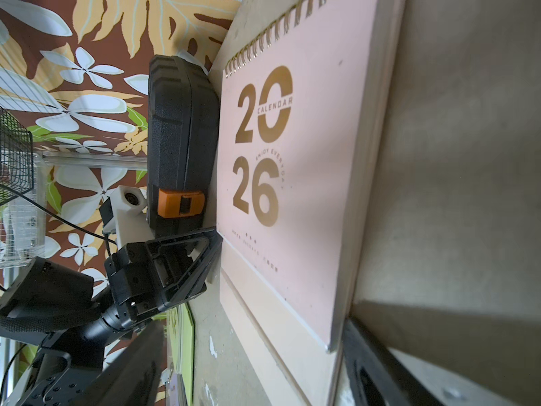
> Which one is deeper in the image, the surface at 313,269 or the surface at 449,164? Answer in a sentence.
It's the surface at 313,269.
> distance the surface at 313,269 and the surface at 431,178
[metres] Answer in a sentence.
I get 0.057 m.
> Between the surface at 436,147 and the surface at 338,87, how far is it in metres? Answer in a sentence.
They're about 0.040 m apart.
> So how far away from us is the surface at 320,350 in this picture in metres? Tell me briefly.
Maybe 0.112 m.
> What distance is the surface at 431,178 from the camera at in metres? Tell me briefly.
0.075 m.
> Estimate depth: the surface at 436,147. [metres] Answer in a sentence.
I'd say 0.073 m.
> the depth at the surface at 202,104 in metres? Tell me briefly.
Depth: 0.225 m.
